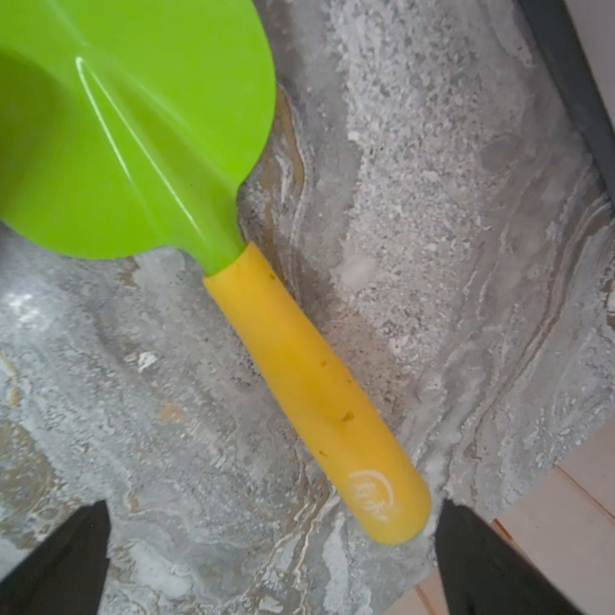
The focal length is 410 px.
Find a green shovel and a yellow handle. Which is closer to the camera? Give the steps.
Green shovel: at (96, 94), depth: about 9.2 cm
Yellow handle: at (316, 391), depth: about 11.4 cm
Compare the depths: 9.2 < 11.4
Closer: green shovel
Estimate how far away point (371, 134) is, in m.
0.115
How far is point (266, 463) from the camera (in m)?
0.155
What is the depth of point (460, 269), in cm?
14.2
